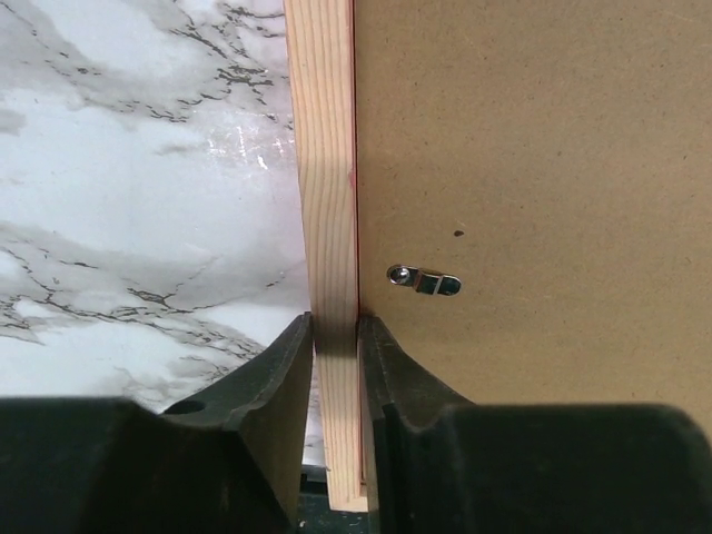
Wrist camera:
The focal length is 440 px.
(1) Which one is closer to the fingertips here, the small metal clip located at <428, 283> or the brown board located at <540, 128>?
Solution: the small metal clip
